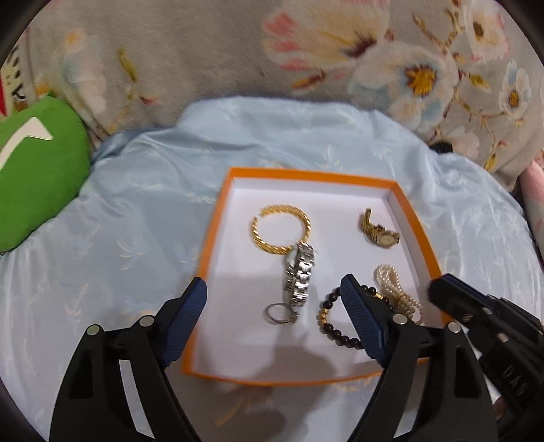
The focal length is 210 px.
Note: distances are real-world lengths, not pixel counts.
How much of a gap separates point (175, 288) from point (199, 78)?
0.954 feet

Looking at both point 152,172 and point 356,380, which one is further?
point 152,172

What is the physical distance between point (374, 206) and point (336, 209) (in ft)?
0.175

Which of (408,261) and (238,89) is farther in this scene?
(238,89)

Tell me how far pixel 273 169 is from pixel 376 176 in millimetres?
140

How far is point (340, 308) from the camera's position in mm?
154

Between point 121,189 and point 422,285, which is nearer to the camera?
point 422,285

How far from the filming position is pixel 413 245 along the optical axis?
0.604 ft

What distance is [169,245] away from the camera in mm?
186

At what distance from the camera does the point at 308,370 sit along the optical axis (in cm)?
11.8

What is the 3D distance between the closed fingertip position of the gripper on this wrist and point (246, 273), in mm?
49

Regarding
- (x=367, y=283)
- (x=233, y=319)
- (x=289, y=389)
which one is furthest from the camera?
(x=367, y=283)

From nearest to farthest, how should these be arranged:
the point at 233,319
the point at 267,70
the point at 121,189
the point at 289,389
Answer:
the point at 289,389 < the point at 233,319 < the point at 121,189 < the point at 267,70

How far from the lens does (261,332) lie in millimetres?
139

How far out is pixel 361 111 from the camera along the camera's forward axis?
0.282 metres

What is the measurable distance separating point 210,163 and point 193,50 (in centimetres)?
17.9

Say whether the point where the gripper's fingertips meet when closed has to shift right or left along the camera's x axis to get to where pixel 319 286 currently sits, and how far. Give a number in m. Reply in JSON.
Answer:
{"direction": "right", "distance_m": 0.040}

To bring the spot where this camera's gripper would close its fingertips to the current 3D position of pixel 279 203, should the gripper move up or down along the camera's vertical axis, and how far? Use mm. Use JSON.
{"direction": "up", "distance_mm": 54}

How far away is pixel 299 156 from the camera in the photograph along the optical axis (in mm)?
264

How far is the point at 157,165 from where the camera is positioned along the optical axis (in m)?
0.252

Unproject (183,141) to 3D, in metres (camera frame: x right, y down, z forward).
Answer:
(-0.127, -0.114, 0.266)

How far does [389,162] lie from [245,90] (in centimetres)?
24.1

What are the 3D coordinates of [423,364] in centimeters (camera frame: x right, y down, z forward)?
(12.8, 12.2, 10.9)

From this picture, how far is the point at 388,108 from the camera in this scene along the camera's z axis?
281 mm

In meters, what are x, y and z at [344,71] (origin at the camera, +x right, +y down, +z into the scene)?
(0.110, -0.224, 0.242)

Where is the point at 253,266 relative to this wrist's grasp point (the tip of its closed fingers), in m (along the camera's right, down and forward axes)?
(-0.016, 0.005, 0.047)

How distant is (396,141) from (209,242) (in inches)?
11.75
